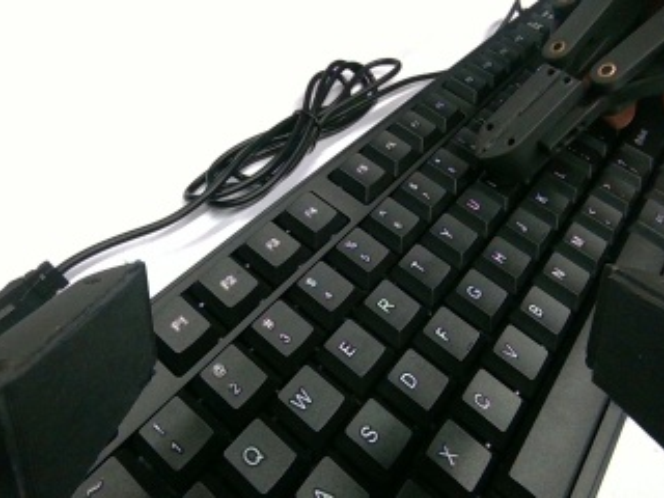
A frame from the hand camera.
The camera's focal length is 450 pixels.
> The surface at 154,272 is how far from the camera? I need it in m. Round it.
0.16m.
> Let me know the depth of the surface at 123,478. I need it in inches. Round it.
4in.
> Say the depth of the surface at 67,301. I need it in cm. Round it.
7cm.
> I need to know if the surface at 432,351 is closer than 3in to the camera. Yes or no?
No.
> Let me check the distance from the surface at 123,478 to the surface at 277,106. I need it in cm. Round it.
17cm.
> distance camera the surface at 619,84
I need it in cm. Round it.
15cm.
